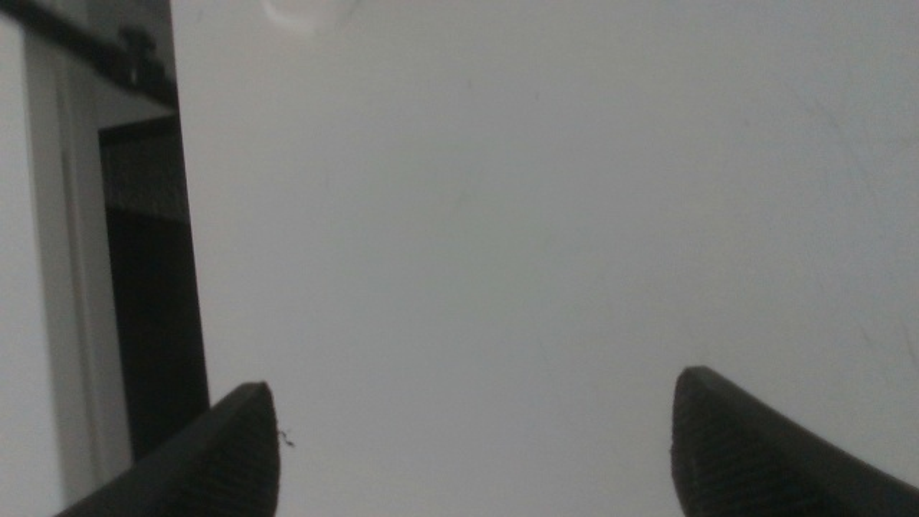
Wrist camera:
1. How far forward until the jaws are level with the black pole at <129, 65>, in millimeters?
approximately 363 mm
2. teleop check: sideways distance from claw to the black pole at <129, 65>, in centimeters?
left: 22.6 cm
